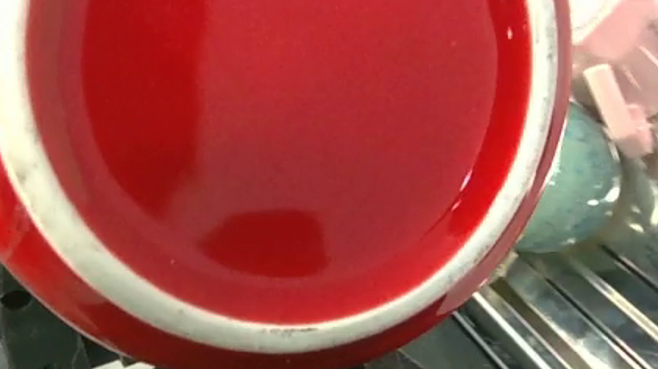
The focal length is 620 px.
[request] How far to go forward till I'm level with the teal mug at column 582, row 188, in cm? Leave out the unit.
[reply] 18.1
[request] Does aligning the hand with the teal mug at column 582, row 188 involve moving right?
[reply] Yes
